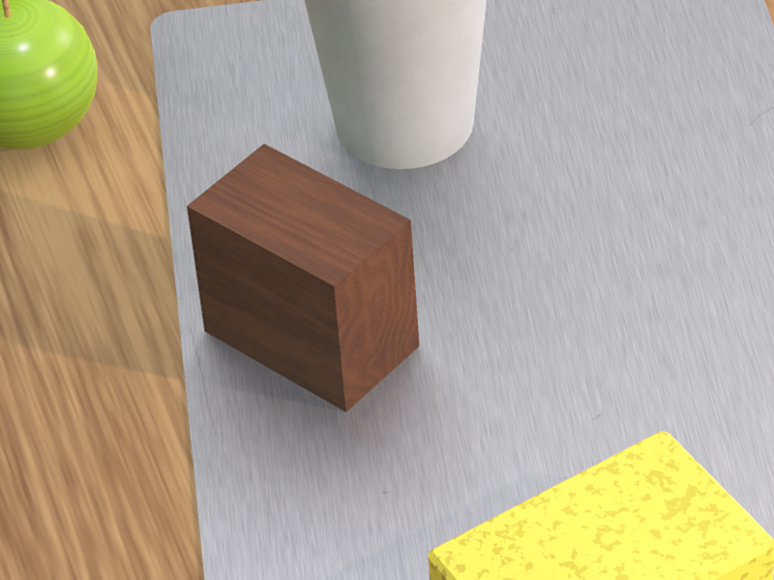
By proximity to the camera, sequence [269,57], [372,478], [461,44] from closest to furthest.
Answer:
1. [372,478]
2. [461,44]
3. [269,57]

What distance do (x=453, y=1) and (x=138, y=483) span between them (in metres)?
0.224

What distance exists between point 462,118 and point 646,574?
0.881ft

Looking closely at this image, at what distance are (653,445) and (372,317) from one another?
122 millimetres

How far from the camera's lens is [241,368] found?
1.112 meters

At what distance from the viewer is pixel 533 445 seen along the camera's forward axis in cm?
107.5

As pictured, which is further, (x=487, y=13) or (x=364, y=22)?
(x=487, y=13)

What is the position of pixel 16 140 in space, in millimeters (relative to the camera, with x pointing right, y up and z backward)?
(-151, 61, -1187)

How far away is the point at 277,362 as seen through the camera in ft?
3.622

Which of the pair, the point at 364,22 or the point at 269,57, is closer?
the point at 364,22

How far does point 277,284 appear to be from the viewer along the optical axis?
1071mm

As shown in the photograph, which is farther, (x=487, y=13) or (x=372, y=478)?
(x=487, y=13)

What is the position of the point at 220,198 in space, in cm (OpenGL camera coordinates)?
(-6.2, 3.4, -108.3)

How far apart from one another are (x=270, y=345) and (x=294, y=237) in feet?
0.177

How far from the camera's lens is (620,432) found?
3.533ft

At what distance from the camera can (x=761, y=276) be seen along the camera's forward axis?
3.713 feet

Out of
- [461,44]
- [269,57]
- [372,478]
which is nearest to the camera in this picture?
[372,478]

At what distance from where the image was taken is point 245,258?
1075 mm

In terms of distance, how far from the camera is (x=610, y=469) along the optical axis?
39.96 inches

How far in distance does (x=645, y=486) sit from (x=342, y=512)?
11.7 cm

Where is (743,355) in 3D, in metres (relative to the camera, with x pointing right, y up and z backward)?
(0.135, -0.025, -1.102)

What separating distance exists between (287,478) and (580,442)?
0.109m

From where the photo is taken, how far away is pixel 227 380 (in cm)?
110.7
